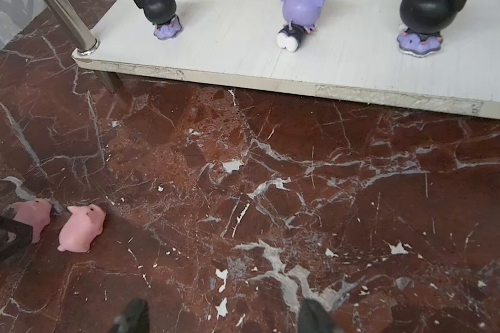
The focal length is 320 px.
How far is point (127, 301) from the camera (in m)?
0.28
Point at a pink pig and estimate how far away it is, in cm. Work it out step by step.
Position in the image: (83, 227)
Opposite edges: (64, 225), (100, 233)
Size in the image = √((100 − 64)² + (233 − 225)²) = 37 px
Actual size ≈ 3.4 cm
Depth = focal length × actual size ÷ size in the image = 320 × 3.4 ÷ 37 = 29.4 cm
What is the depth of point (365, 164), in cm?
29.3
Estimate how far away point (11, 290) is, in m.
0.31
